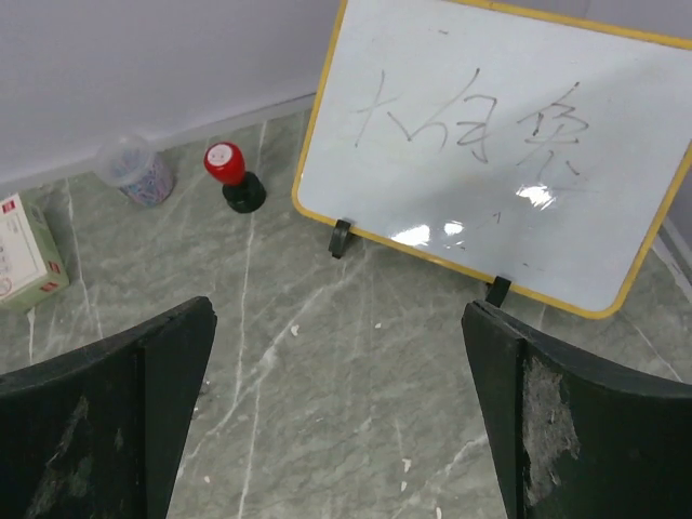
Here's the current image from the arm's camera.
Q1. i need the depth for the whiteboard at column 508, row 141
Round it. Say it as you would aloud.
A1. Thirty-four centimetres

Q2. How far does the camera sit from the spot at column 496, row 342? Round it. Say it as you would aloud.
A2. Eleven centimetres

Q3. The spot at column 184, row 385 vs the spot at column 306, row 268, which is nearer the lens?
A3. The spot at column 184, row 385

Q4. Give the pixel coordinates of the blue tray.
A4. Not in the image

